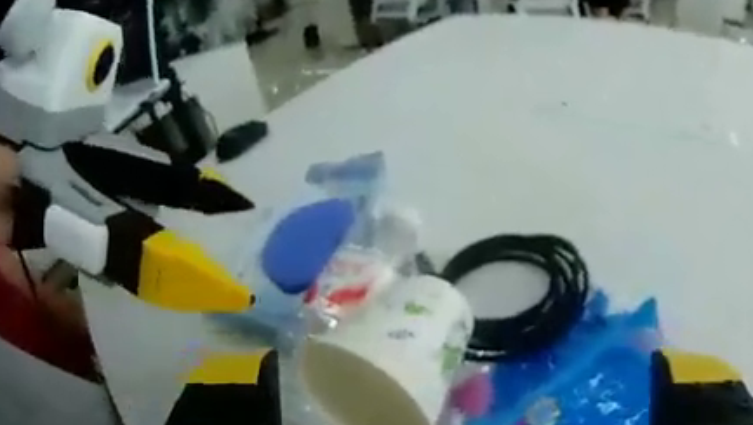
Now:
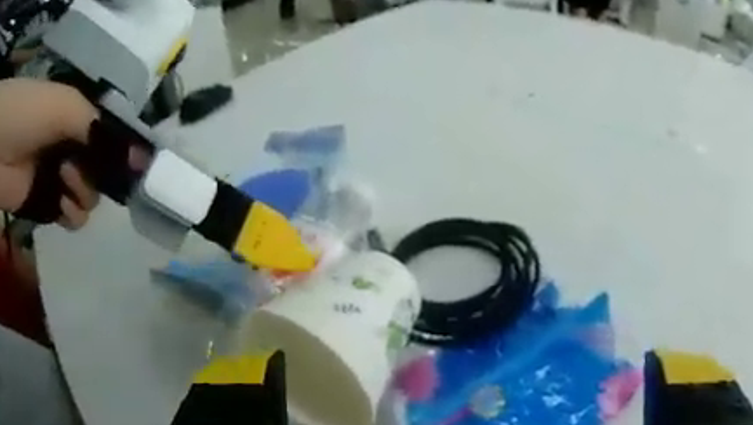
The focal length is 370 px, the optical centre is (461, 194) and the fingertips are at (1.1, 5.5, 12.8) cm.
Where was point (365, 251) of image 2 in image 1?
[414, 275]
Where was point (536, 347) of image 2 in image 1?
[588, 356]
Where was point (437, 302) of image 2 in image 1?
[489, 319]
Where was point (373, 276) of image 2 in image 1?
[424, 300]
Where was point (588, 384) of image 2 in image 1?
[641, 388]
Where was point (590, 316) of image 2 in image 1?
[639, 321]
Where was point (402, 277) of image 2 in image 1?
[453, 299]
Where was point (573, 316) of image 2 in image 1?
[622, 322]
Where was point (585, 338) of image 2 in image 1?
[635, 344]
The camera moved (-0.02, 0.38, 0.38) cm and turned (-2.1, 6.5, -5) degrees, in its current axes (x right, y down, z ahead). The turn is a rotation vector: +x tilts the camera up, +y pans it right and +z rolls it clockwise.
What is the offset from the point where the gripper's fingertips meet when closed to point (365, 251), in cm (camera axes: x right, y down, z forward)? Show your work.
Match in image 1: (414, 275)
Lens distortion: small
Without the rotation = (414, 275) rotated by (2.1, -6.5, 5) degrees = (365, 256)
Parallax in y = 256 − 251 = 5 px, too small to triangulate
Depth ≈ 25.1 cm
Right of the camera ≈ -6.7 cm
Down from the camera ≈ 3.9 cm
Offset = (right, down, depth) − fingertips = (-6.7, 3.9, 25.1) − (1.1, 5.5, 12.8) = (-7.8, -1.6, 12.3) cm
Would closing now pinch that exact spot? no
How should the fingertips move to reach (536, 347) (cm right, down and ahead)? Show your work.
Match in image 1: (588, 356)
Lens distortion: too large to triangulate
Depth ≈ 17.7 cm
Right of the camera ≈ 3.9 cm
Down from the camera ≈ 7.9 cm
Offset = (right, down, depth) − fingertips = (3.9, 7.9, 17.7) − (1.1, 5.5, 12.8) = (2.8, 2.4, 4.9) cm
Would closing now pinch that exact spot? no
